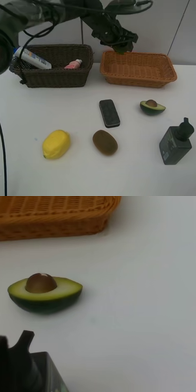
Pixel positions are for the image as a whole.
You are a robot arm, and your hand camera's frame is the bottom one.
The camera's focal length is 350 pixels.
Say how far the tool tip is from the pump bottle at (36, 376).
19 cm

